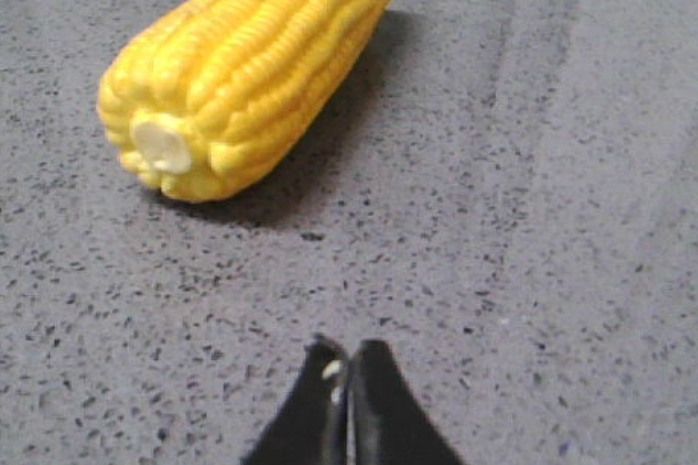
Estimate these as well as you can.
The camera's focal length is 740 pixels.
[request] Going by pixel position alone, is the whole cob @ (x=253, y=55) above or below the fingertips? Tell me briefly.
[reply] The whole cob @ (x=253, y=55) appears above the fingertips in the picture.
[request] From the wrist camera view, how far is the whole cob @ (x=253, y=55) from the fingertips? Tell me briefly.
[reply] Looks like 106 mm.
